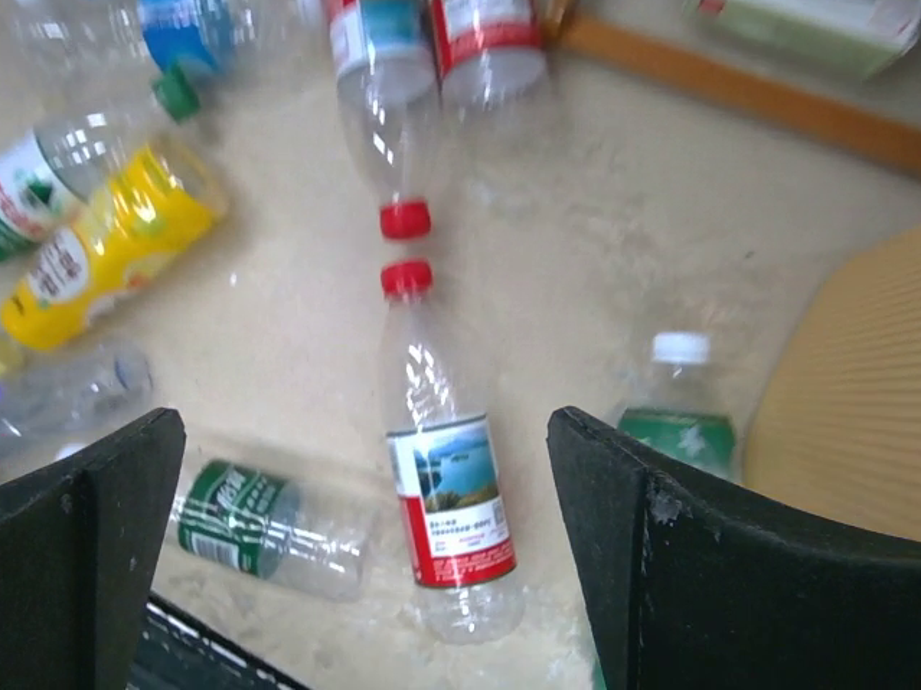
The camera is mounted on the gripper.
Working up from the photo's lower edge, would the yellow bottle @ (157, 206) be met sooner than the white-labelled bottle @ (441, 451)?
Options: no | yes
no
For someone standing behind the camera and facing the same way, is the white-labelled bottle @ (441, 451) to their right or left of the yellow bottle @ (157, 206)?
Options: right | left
right
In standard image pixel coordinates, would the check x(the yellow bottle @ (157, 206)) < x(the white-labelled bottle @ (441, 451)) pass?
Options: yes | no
yes
